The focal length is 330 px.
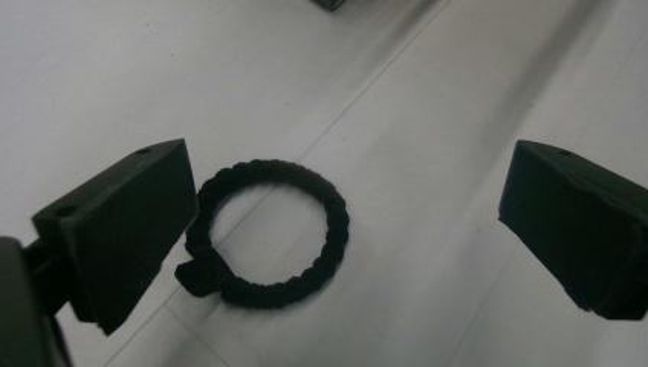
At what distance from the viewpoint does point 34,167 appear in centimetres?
13.0

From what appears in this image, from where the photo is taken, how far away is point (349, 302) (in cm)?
12.4

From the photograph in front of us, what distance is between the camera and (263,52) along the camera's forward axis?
15.6cm

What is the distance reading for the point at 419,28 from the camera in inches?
6.62

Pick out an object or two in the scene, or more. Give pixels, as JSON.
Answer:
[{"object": "black braided ring", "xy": [268, 233]}]

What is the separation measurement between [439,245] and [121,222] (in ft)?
0.366

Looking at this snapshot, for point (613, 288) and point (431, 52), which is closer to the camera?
point (613, 288)

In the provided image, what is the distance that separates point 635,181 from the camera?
15.0cm

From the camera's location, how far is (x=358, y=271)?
12.8 centimetres

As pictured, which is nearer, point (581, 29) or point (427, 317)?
point (427, 317)

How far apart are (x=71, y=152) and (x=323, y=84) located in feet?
0.358

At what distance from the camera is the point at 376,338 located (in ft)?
0.396

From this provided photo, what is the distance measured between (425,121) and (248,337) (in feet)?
0.380

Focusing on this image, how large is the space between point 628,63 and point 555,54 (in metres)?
0.040

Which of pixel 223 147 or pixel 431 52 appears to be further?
pixel 431 52

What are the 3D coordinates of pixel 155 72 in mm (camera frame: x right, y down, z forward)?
(-76, -50, 148)

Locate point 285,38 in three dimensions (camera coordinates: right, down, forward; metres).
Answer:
(-0.019, -0.070, 0.159)

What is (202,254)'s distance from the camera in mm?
119
